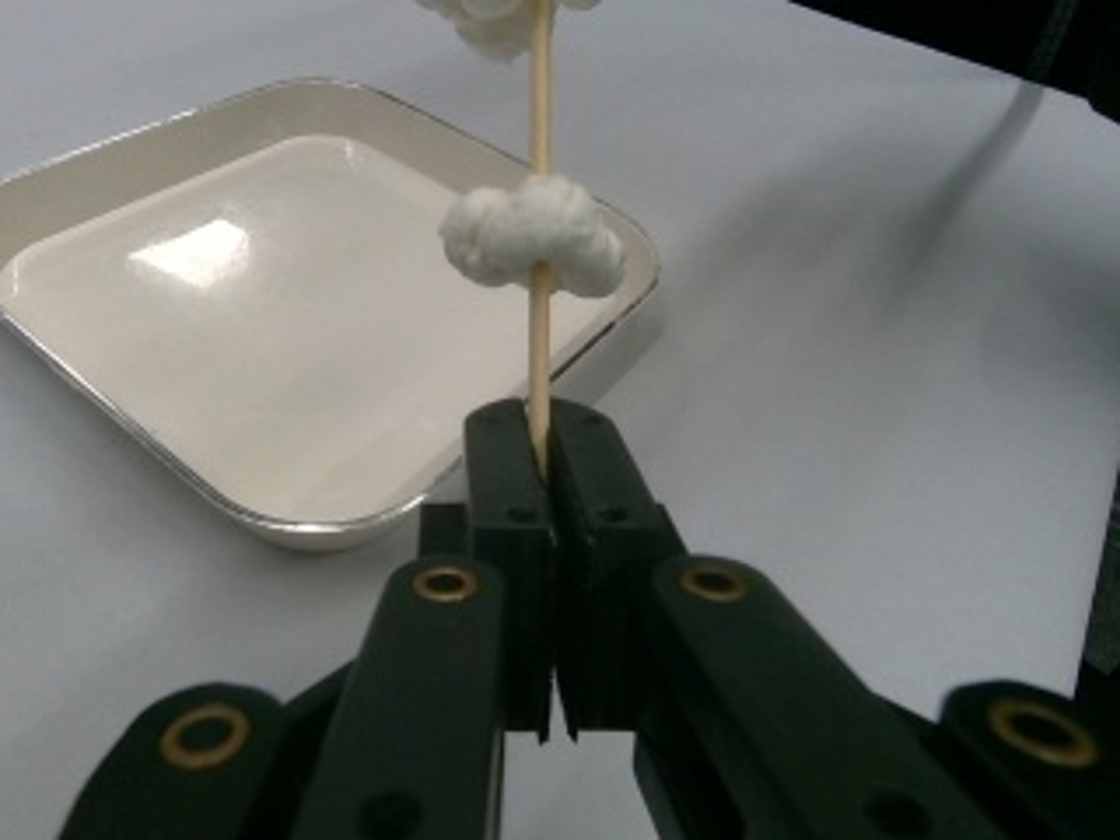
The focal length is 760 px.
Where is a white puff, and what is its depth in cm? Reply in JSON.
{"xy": [530, 225], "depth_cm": 9.8}
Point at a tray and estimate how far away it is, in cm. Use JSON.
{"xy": [211, 264], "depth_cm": 21.6}
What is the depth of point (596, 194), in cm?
27.3
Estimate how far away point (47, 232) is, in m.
0.212
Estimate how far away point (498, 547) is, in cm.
7.9
